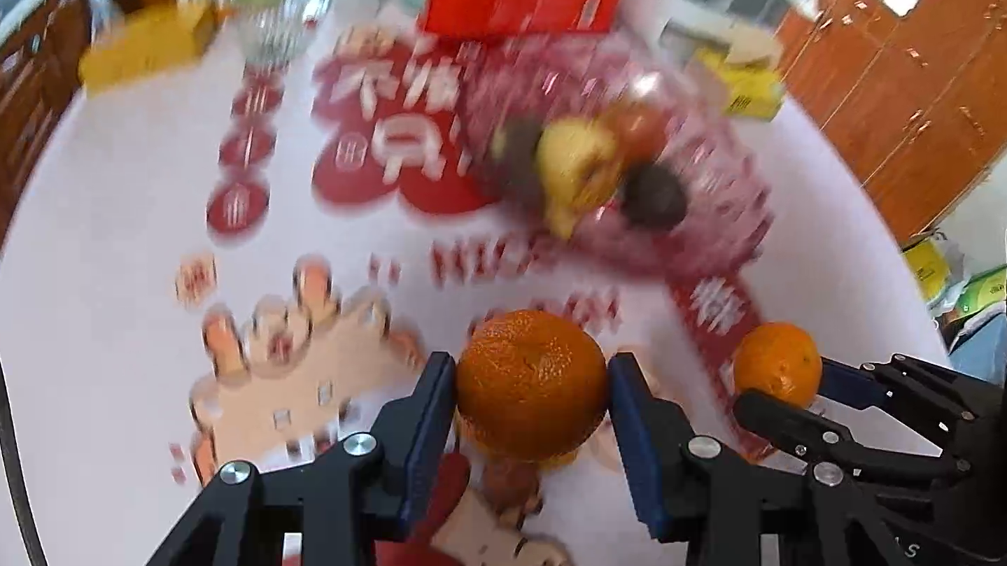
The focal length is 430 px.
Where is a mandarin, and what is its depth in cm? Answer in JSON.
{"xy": [533, 392], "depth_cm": 10.4}
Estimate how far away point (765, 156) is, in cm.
51.1
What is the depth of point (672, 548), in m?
0.22
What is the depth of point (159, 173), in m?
0.27
